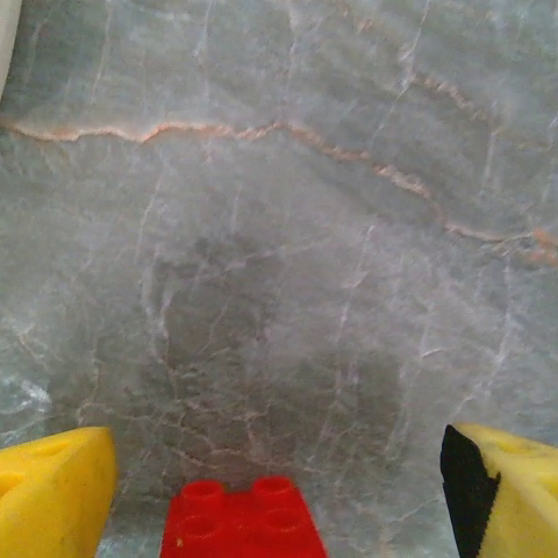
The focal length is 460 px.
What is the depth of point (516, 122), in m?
0.121
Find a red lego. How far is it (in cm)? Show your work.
Location: (242, 520)
Endpoints: (167, 516), (312, 516)
Apparent span = 312 - 167 = 145 px
Real span ~ 3.1 cm
Depth = focal length * real span / apparent span = 460 * 3.1 / 145 = 9.8 cm
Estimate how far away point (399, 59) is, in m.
0.117
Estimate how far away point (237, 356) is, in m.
0.112
